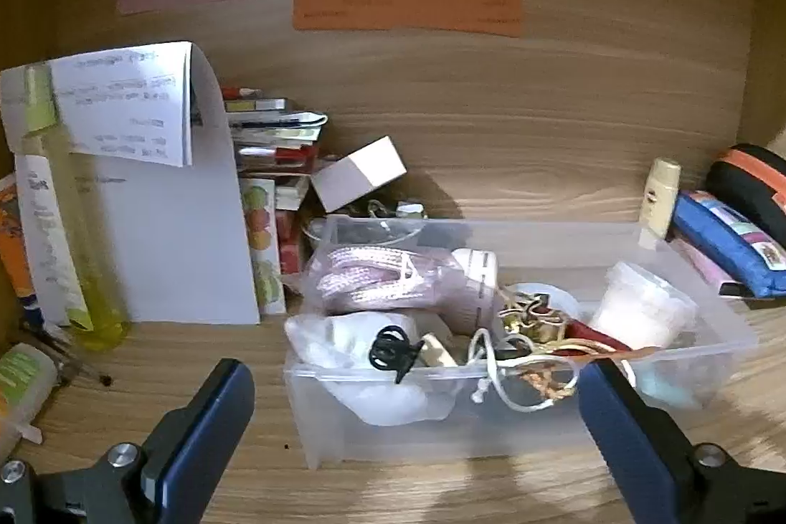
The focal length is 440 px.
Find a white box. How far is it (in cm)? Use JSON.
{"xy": [360, 171], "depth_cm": 34.3}
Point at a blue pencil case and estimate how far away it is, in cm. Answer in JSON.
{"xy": [740, 246], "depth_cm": 33.4}
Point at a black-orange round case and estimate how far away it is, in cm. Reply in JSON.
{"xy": [769, 189], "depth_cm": 33.7}
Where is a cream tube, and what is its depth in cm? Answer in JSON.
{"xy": [661, 196], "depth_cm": 41.6}
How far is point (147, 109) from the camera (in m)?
0.206
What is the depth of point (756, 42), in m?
0.375
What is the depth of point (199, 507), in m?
0.068
